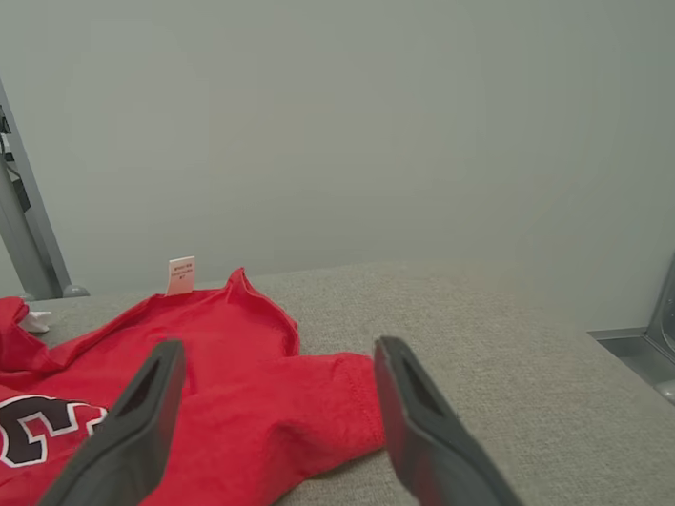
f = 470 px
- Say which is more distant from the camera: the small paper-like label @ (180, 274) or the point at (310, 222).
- the point at (310, 222)
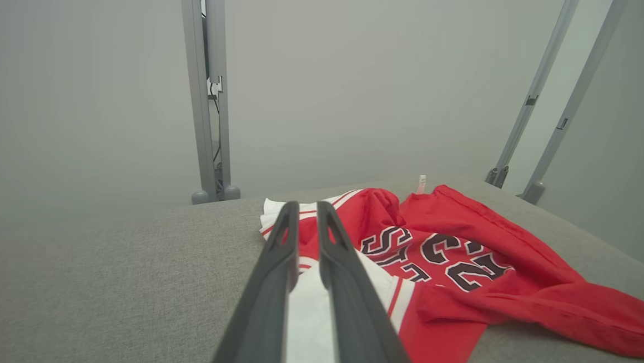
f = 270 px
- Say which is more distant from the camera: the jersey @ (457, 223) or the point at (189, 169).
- the point at (189, 169)
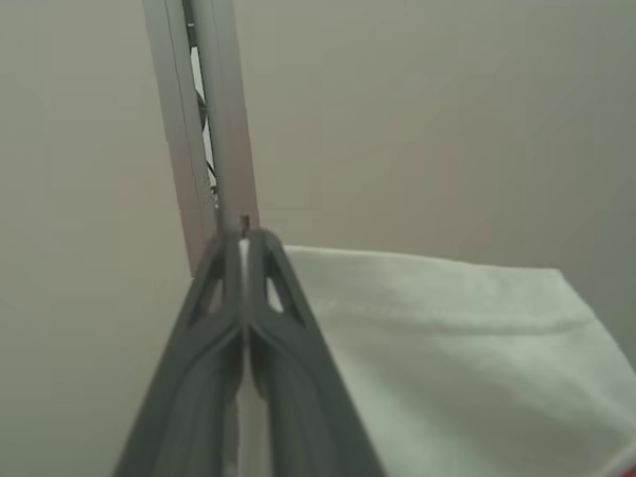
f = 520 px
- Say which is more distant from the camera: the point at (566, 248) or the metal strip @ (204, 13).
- the point at (566, 248)
